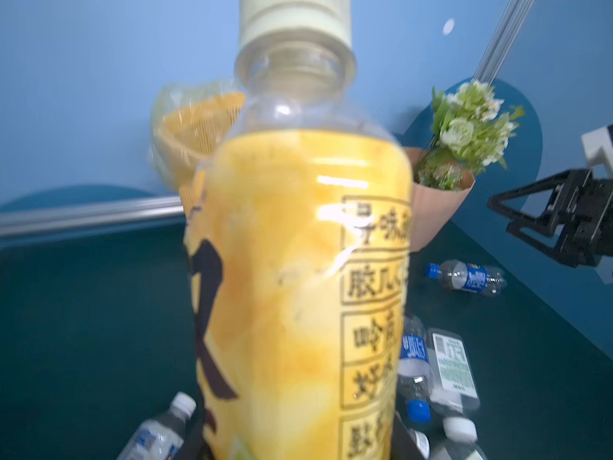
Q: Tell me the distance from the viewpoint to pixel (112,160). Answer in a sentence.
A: The camera is separated from pixel (112,160) by 0.501 metres.
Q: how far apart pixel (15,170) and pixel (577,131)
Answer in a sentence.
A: Pixel (15,170) and pixel (577,131) sit about 1.084 metres from each other.
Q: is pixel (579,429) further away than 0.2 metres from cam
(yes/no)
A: yes
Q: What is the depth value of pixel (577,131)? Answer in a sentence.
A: The camera's distance to pixel (577,131) comes out to 0.574 metres.
